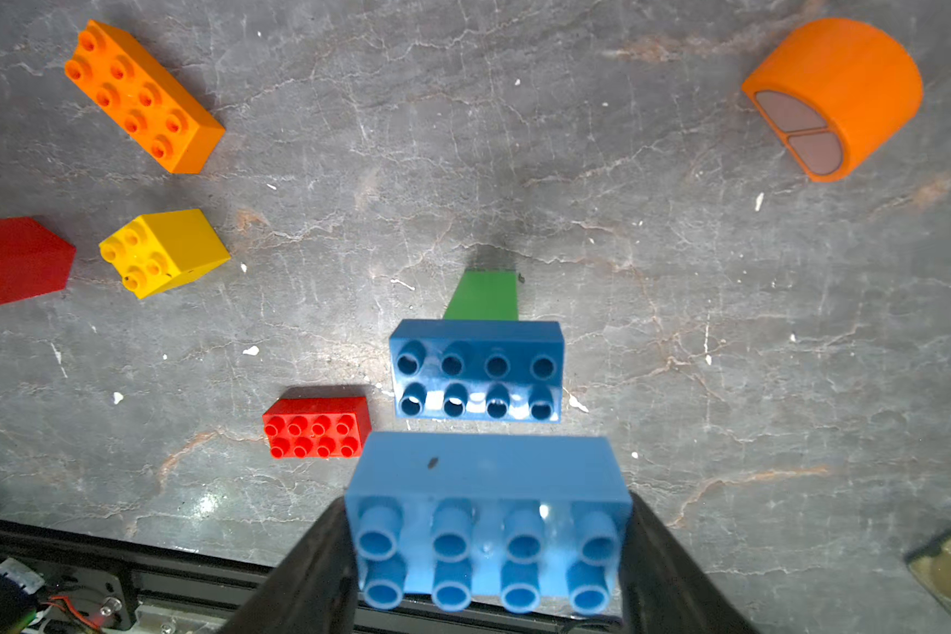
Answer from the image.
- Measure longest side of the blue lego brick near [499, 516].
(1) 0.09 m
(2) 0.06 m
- 2
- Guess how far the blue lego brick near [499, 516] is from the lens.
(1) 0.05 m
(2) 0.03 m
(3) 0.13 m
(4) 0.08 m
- 4
